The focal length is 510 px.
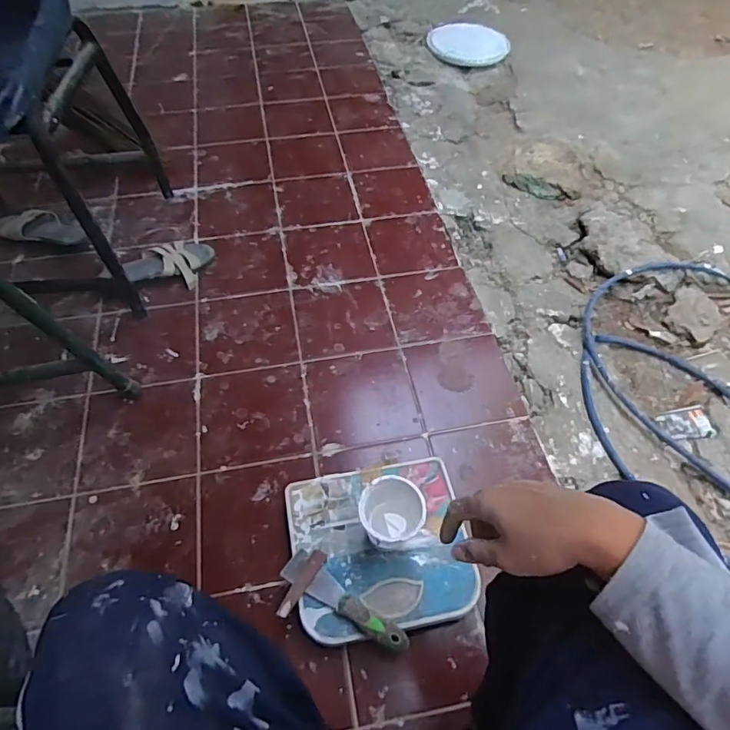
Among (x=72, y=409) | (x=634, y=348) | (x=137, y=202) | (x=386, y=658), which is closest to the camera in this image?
(x=386, y=658)

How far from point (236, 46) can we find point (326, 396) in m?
1.594

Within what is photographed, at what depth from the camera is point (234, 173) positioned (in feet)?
4.609

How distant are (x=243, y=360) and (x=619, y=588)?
821 millimetres

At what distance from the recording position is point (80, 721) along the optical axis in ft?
0.975

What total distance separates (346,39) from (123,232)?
124.4 centimetres

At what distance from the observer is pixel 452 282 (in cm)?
114.6

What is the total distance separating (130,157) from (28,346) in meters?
0.501

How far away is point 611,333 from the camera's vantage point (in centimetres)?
113.7

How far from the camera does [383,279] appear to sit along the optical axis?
45.48 inches

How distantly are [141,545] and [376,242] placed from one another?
0.819 meters

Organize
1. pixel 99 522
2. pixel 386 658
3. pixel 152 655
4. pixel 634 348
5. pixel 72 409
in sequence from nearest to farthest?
pixel 152 655
pixel 386 658
pixel 99 522
pixel 72 409
pixel 634 348

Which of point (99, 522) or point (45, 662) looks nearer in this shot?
point (45, 662)

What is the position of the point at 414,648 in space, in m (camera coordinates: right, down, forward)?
(0.072, 0.412, 0.735)

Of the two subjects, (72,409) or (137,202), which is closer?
(72,409)

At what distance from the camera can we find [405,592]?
72.7cm

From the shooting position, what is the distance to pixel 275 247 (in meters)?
1.217

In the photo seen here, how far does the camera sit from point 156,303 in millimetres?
1096

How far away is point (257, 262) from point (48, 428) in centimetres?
55.1

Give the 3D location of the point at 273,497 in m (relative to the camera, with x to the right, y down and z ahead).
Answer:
(-0.154, 0.224, 0.853)

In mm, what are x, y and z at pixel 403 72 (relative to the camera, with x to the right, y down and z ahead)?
(139, -1050, 1815)

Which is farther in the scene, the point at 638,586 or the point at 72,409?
the point at 72,409

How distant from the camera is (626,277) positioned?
3.887 ft
